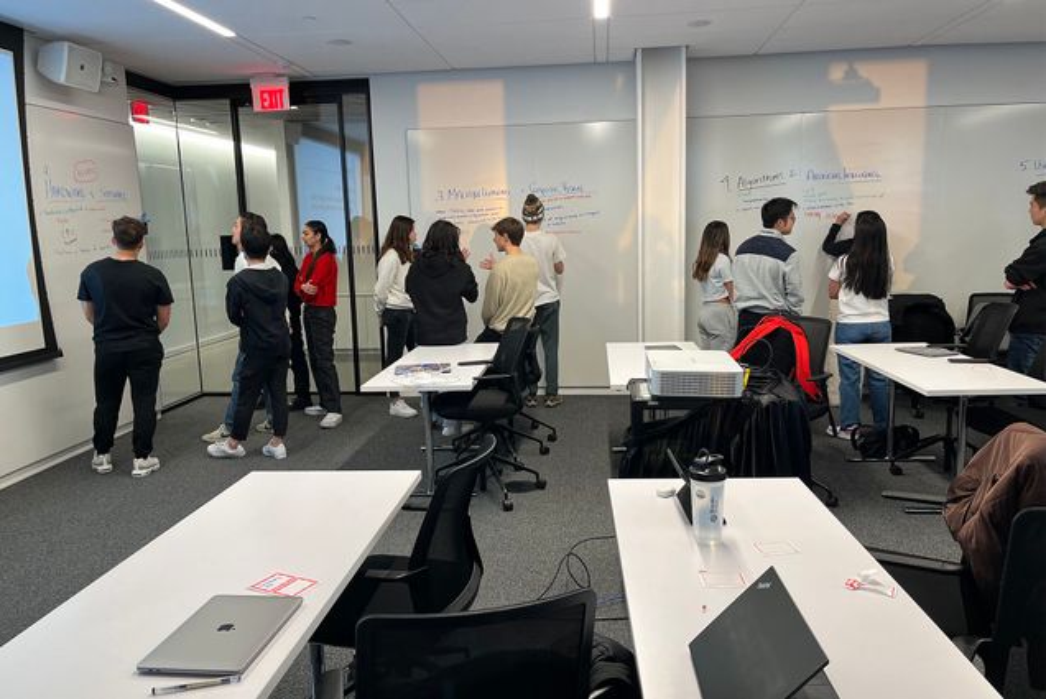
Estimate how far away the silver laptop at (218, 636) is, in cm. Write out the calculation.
Edge pixels: (137, 671), (301, 598)
Physical size ≈ 34.6 cm
Apparent size = √((301 − 137)² + (671 − 598)²) = 180 px
Focal length ≈ 740 px
Depth = focal length × physical size / apparent size = 740 × 34.6 / 180 = 142.2 cm
